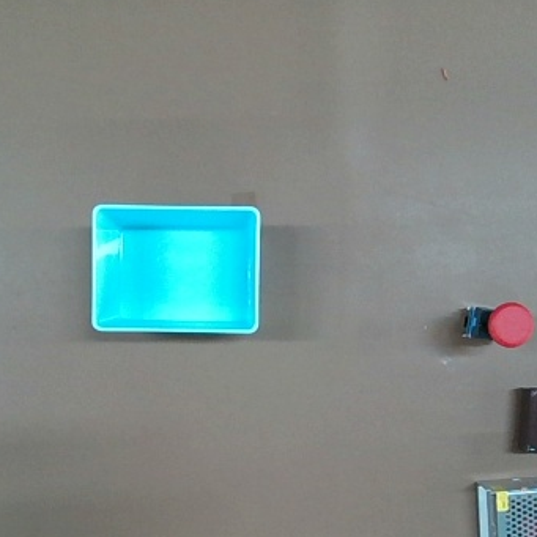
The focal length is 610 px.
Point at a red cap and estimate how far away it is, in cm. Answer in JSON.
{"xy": [512, 322], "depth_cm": 51.1}
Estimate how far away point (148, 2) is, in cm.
57.3
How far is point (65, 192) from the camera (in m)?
0.58
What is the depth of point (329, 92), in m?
0.58
